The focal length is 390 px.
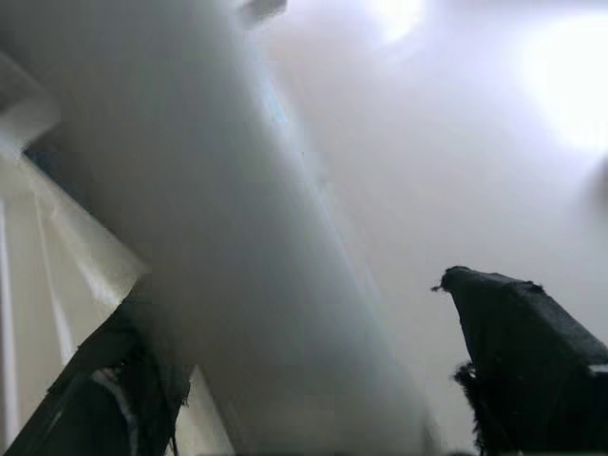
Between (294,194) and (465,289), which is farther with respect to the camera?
(465,289)

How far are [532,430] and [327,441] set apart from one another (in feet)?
0.119

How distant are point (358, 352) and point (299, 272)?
1.8 cm

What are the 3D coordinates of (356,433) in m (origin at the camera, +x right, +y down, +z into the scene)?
(0.009, 0.038, 0.070)

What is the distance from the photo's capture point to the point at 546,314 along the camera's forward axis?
6.9 centimetres

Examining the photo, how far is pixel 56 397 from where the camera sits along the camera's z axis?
2.20 inches

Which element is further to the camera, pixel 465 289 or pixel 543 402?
pixel 465 289

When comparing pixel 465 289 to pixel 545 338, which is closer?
pixel 545 338

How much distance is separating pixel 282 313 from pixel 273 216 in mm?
17

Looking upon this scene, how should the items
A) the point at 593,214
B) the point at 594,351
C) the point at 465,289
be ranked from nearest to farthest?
the point at 594,351 → the point at 465,289 → the point at 593,214

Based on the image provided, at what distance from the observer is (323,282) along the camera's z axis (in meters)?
0.067

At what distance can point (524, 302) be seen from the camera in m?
0.074

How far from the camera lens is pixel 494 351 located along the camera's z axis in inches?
3.15

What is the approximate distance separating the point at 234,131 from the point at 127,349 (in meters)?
0.041

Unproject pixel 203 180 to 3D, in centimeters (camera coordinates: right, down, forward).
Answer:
(-1.8, -0.8, 6.5)

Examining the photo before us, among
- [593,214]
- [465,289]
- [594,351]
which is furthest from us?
[593,214]

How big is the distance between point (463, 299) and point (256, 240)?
5.8 centimetres

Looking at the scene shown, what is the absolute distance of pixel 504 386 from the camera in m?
0.075

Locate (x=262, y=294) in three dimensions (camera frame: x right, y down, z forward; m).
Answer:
(-0.008, 0.012, 0.067)

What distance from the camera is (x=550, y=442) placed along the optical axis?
64 mm

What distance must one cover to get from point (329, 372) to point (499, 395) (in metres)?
0.036

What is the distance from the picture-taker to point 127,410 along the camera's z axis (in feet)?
0.209

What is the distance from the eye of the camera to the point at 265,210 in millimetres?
65
